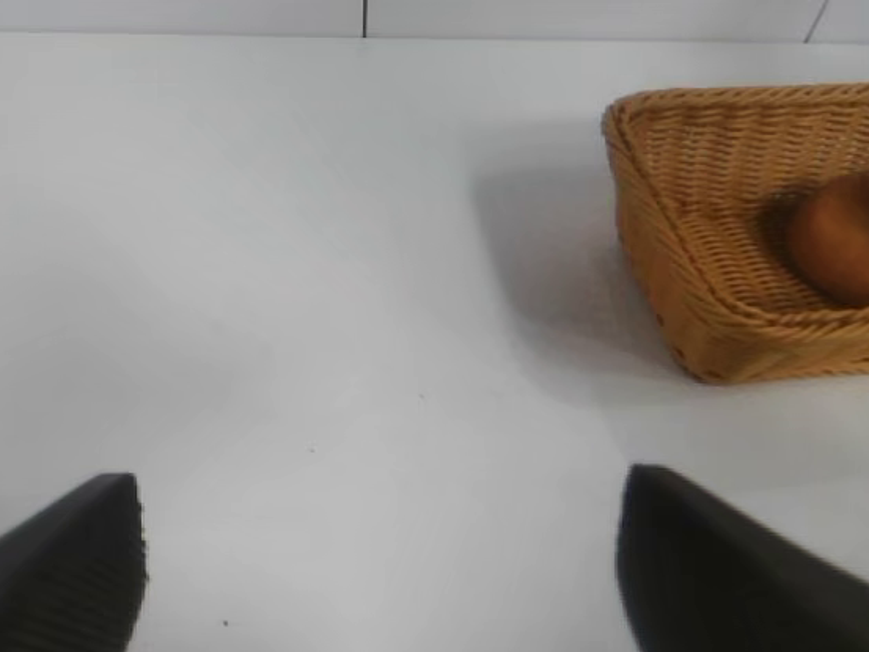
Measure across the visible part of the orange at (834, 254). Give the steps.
Real span ~ 7.5 cm
Opposite edges: (834, 178), (834, 297)
Span in the image = 297 - 178 = 119 px
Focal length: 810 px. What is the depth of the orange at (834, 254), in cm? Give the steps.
Distance from the camera = focal length * real span / span in the image = 810 * 7.5 / 119 = 51.1 cm
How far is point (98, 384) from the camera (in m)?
0.440
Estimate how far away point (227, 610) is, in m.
0.364
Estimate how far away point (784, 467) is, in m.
0.431
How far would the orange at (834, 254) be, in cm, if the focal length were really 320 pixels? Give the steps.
Distance from the camera = focal length * real span / span in the image = 320 * 7.5 / 119 = 20.2 cm
